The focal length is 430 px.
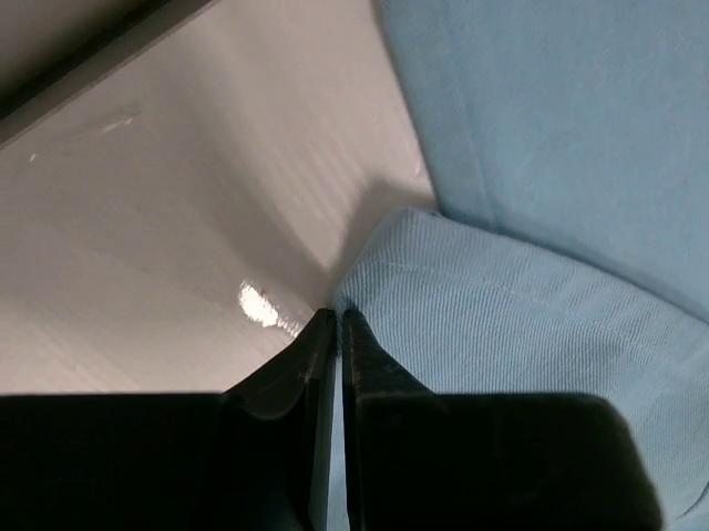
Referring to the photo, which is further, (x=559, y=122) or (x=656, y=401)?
(x=656, y=401)

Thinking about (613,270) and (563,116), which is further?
(613,270)

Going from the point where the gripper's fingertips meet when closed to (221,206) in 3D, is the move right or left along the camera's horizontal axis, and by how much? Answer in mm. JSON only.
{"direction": "left", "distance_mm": 35}

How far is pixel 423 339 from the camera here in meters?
0.159

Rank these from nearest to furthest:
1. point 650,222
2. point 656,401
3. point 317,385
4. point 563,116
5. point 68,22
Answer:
point 317,385 → point 68,22 → point 563,116 → point 650,222 → point 656,401

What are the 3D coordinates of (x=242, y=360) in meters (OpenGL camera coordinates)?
(-0.042, -0.032, -0.159)

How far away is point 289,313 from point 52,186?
0.079 m

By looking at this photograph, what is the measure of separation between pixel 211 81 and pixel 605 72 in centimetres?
11.0

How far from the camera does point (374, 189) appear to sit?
132 mm

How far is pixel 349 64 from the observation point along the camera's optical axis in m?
0.114

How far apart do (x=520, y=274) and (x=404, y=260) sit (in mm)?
43

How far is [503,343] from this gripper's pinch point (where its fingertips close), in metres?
0.064

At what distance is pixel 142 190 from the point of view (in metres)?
0.123

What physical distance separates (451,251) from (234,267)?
0.071m

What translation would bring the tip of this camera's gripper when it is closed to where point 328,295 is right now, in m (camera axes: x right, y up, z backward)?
(-0.004, 0.008, 0.000)

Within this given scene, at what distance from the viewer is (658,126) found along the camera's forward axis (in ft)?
0.445

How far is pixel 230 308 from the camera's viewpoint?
14.7 centimetres

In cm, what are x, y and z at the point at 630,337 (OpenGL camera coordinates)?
(11.1, -2.7, -17.4)

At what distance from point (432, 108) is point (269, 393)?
3.49 inches

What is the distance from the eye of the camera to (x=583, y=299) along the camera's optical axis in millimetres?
162

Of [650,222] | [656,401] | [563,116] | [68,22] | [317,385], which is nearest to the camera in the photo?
[317,385]

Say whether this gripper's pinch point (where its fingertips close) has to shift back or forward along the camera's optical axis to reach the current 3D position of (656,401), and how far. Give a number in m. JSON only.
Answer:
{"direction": "forward", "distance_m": 0.047}

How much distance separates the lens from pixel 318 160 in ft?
0.412

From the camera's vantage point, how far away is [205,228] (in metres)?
0.131

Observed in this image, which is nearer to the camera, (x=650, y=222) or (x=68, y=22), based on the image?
(x=68, y=22)

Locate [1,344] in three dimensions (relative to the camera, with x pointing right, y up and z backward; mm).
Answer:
(-118, -24, -142)

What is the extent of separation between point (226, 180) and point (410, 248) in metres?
0.060
